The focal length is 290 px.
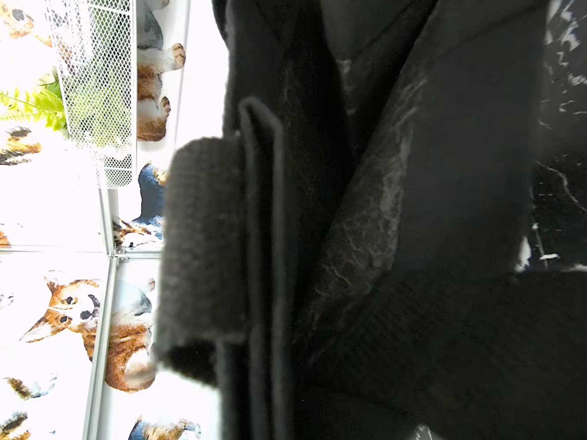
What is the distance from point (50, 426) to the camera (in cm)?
62.1

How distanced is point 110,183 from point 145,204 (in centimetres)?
21.4

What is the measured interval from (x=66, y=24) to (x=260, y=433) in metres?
0.539

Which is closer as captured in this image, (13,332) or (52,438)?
(52,438)

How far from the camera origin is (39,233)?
2.435 ft

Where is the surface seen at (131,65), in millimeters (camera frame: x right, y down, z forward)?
(-246, -217, 437)

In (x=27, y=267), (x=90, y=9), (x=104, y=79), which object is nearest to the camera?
(x=90, y=9)

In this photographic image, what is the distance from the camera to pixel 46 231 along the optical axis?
74.6cm

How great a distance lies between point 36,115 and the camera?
46.3 cm

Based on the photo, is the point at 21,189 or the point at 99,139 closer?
the point at 99,139

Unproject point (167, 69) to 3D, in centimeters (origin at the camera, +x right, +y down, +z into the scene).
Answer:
(-24.6, -27.2, 56.5)

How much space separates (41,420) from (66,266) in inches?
14.09

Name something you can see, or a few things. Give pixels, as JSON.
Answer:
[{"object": "woven strap", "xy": [201, 258]}, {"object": "bag", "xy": [436, 234]}]

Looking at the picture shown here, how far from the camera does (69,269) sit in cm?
80.0

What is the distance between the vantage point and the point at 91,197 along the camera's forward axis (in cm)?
70.8

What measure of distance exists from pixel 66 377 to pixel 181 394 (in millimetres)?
279

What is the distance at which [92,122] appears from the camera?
0.477 metres

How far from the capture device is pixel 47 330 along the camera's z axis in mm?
712
